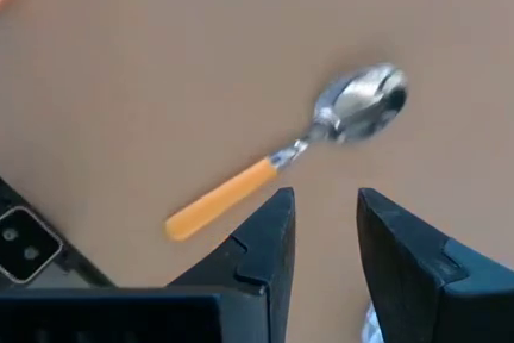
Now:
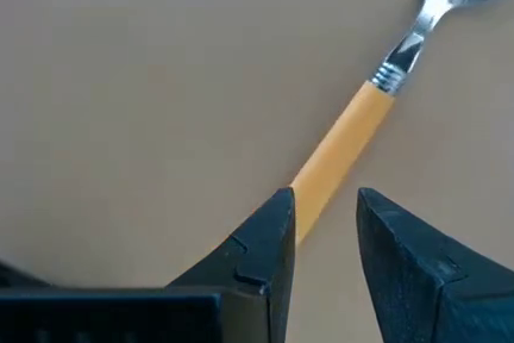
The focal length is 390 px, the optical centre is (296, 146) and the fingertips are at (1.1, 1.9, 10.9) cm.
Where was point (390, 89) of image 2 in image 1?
[278, 164]
